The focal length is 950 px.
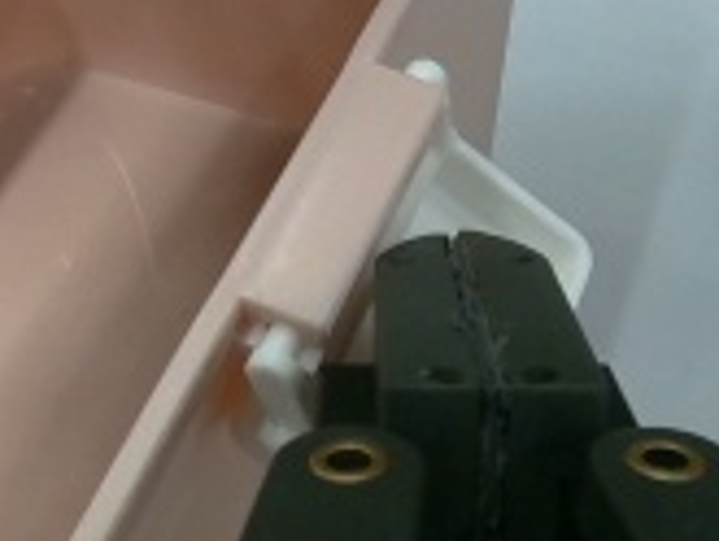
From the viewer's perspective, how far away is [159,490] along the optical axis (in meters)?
0.08

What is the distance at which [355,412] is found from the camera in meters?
0.09

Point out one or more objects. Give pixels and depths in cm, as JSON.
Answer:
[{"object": "white latch", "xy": [494, 211], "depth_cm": 10.4}]

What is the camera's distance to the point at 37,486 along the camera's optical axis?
211mm

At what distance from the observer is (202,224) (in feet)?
0.82

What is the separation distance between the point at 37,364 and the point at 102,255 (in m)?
0.03

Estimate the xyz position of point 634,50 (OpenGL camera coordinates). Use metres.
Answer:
(0.081, 0.064, -0.279)

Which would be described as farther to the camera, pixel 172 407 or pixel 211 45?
pixel 211 45

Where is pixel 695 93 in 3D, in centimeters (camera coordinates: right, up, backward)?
(9.5, 5.0, -26.9)

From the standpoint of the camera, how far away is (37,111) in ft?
0.90

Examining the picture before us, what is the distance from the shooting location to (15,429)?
8.64 inches

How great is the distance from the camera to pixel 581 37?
11.13 inches

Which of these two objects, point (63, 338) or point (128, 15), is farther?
point (128, 15)

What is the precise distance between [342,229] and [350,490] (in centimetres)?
2.3

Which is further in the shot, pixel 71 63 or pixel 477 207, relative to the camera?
pixel 71 63

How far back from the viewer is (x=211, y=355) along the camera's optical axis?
77mm

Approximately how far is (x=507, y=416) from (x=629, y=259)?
0.17 metres

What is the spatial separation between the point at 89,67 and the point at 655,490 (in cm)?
24.5
